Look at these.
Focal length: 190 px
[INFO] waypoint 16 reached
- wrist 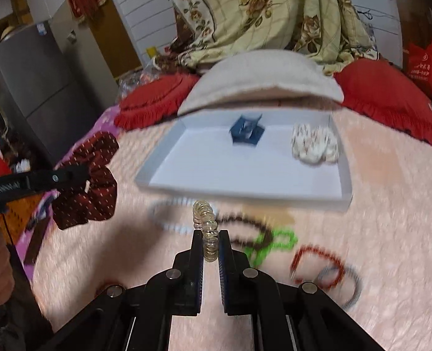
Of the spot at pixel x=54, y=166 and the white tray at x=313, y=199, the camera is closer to the white tray at x=313, y=199.
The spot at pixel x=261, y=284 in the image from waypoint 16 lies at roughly 6.4 cm from the camera.
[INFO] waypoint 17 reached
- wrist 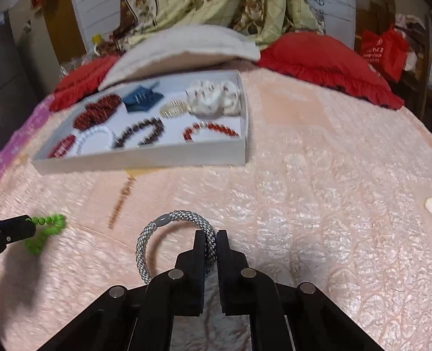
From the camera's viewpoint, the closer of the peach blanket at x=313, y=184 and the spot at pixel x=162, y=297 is the spot at pixel x=162, y=297.
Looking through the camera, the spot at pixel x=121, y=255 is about 13.1 cm away.
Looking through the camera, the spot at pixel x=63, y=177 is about 20.7 cm away.
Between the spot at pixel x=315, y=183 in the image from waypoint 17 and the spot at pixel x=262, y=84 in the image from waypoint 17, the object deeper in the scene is the spot at pixel x=262, y=84 in the image from waypoint 17.
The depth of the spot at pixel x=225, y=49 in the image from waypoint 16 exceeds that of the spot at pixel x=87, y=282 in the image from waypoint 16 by 56.5 cm.
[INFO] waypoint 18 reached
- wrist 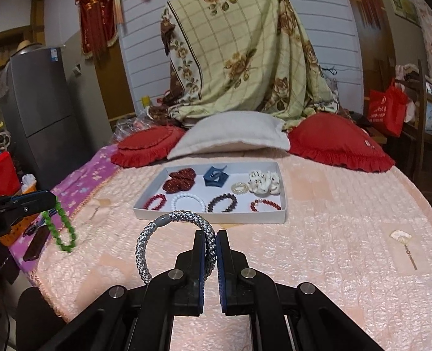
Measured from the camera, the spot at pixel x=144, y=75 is 127.9 cm away.
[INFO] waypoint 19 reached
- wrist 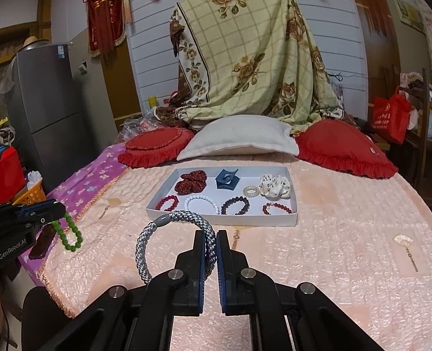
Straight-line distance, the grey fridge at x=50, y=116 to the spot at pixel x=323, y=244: 172.5 cm.
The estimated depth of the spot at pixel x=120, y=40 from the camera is 112.0 cm.
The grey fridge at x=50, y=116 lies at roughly 99.1 cm from the camera.
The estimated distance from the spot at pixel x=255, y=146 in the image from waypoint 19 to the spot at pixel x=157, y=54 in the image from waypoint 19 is 118.3 cm.
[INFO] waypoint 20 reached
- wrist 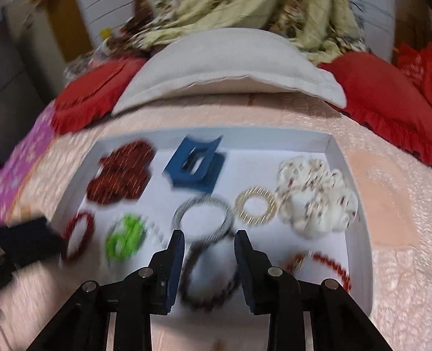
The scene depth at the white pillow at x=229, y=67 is 26.0 cm.
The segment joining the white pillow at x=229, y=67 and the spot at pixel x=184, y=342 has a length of 34.2 cm.
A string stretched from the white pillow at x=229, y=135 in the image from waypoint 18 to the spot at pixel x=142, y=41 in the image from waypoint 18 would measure 121.1 cm.
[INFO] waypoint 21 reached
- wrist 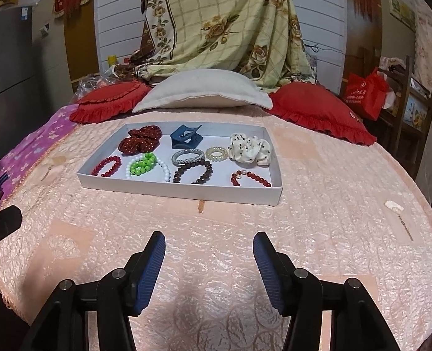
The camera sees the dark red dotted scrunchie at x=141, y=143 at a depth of 35.6 cm.
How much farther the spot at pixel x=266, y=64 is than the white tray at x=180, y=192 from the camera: 66.1 cm.
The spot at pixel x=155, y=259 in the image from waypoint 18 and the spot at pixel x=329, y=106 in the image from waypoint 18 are 119.7 cm apart.
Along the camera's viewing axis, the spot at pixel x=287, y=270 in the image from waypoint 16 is 17.8 cm out.
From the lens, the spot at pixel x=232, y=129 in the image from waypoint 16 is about 34.1 cm away.
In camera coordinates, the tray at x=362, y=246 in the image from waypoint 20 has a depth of 12.3 cm.
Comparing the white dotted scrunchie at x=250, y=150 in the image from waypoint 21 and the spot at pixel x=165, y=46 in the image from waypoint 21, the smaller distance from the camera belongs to the white dotted scrunchie at x=250, y=150 in the image from waypoint 21.
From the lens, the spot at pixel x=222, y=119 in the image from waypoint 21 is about 51.5 cm away.
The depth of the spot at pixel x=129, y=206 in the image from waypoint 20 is 20.3 cm.
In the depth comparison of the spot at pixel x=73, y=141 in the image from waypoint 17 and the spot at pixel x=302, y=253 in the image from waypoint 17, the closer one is the spot at pixel x=302, y=253 in the image from waypoint 17.
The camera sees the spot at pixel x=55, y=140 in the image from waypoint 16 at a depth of 102.7 cm.
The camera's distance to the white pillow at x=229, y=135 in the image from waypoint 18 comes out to 61.2 cm.
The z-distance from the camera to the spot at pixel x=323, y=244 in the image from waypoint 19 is 29.7 cm.
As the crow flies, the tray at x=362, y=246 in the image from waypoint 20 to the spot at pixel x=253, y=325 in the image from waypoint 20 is 11.5 cm.
